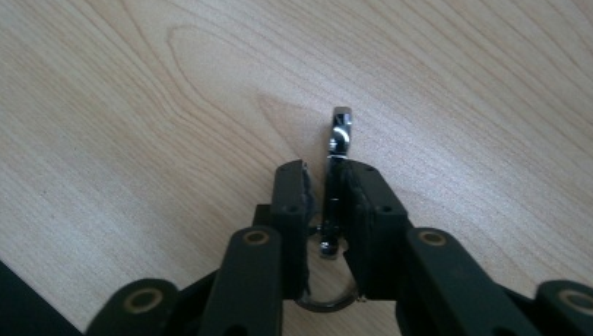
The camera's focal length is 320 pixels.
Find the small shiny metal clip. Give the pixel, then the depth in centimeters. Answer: [338, 151], 10 cm
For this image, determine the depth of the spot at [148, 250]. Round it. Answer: about 11 cm
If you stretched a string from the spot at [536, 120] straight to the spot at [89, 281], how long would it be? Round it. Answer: about 17 cm
